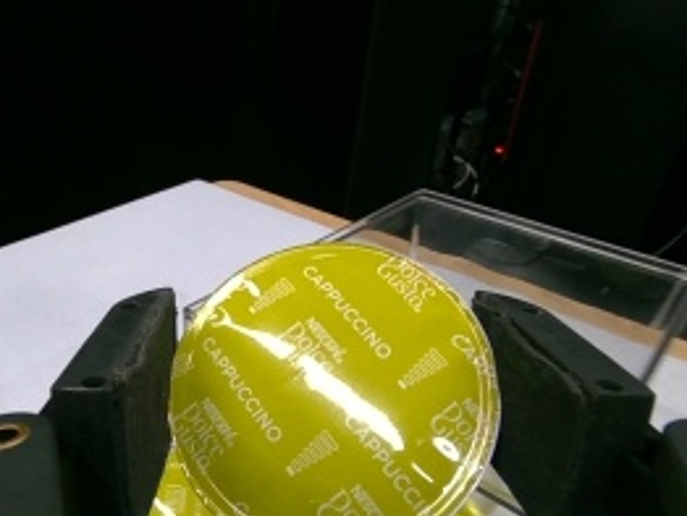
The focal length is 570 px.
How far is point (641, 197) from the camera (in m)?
1.392
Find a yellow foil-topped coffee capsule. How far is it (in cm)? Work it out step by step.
Position in the image: (334, 394)
Edges: (171, 403), (496, 403)
Apparent size = 496 - 171 = 325 px
Physical size ≈ 4.9 cm
Depth = focal length × physical size / apparent size = 570 × 4.9 / 325 = 8.6 cm
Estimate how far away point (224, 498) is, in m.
0.084
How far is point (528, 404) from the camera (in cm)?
8.1
